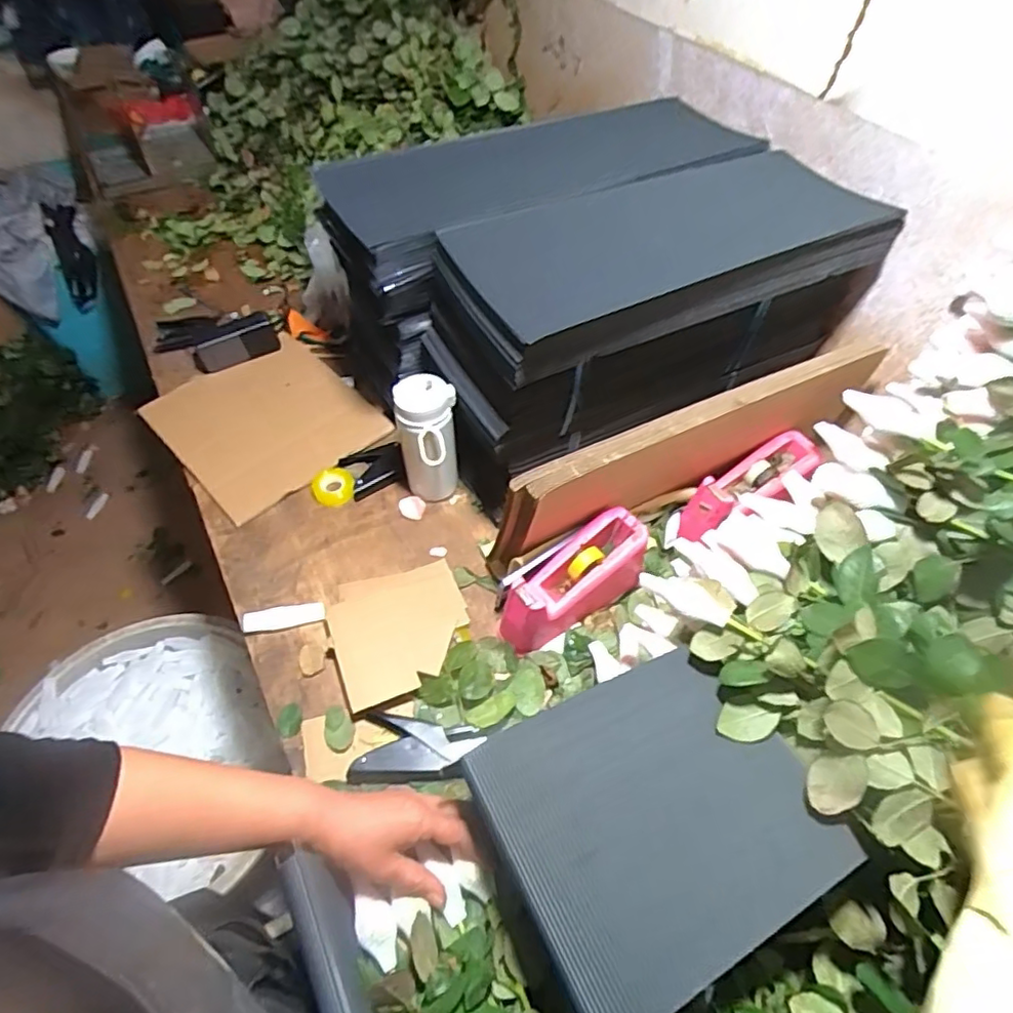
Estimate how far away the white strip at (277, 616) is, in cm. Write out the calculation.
Opposite edges: (240, 626), (326, 611)
Real size ≈ 10.8 cm
Size in the image = √((326 − 240)² + (626 − 611)²) = 87 px
Focal length ≈ 610 px
Distance from the camera = focal length × real size / size in the image = 610 × 10.8 / 87 = 75.7 cm
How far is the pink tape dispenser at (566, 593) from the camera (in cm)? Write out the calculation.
Opposite edges: (501, 637), (647, 528)
Real size ≈ 22.3 cm
Size in the image = √((647 − 501)² + (637 − 528)²) = 182 px
Distance from the camera = focal length × real size / size in the image = 610 × 22.3 / 182 = 74.7 cm
